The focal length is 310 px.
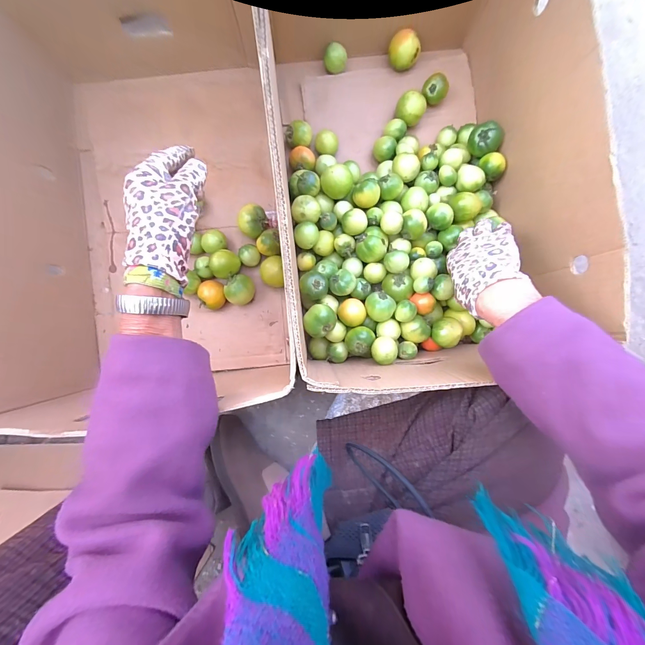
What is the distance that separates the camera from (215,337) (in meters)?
0.490

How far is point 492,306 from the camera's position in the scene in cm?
31.3

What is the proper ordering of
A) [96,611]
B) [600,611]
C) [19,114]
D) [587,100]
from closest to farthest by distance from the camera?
[600,611] → [96,611] → [587,100] → [19,114]

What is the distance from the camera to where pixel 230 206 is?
1.690ft

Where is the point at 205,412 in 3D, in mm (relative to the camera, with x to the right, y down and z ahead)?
(-104, 80, 273)

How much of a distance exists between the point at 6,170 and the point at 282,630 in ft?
1.892

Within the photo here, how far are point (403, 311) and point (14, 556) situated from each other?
47.7 centimetres

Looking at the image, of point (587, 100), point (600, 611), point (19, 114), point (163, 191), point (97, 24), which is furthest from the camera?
point (97, 24)

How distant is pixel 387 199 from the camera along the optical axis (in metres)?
0.469

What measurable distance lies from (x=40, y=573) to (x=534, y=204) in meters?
0.677

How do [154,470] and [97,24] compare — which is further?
[97,24]

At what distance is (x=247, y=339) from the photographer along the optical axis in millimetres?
511

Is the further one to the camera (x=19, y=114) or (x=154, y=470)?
(x=19, y=114)

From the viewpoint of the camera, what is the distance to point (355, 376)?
374 mm

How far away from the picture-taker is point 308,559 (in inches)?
5.98

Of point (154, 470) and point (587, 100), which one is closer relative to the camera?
point (154, 470)

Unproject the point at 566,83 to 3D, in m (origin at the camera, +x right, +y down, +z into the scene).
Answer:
(0.289, -0.283, 0.363)

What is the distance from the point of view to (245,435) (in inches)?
18.74

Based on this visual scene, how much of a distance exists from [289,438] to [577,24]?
0.646 metres

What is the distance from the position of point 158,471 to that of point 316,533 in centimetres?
13.7

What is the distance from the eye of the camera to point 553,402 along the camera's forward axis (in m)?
0.260

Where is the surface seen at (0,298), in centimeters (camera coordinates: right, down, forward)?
(-39.0, -2.9, 37.1)

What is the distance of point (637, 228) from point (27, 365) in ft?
3.222
